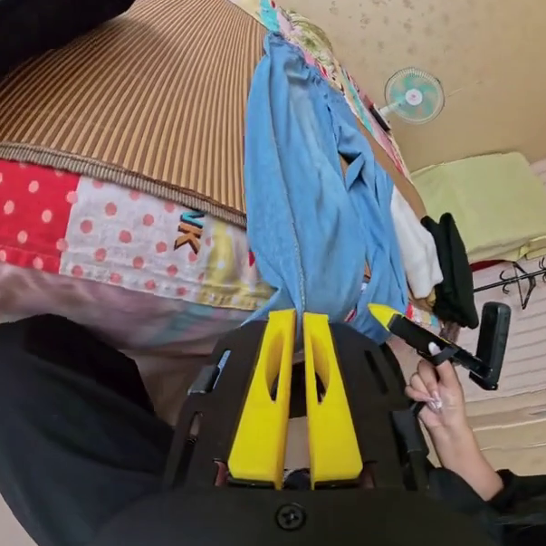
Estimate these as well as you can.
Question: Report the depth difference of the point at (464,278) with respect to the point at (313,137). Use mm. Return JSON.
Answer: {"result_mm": 273}

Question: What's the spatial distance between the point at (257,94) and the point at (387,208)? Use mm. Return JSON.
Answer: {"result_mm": 380}

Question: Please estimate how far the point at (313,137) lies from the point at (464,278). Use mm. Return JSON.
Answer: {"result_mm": 692}

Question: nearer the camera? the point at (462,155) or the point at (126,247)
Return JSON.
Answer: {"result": "point at (126,247)"}

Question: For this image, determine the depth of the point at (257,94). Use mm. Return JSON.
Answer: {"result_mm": 349}

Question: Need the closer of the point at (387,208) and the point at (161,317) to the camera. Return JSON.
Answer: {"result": "point at (161,317)"}

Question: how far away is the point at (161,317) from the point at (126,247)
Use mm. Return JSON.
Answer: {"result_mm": 89}

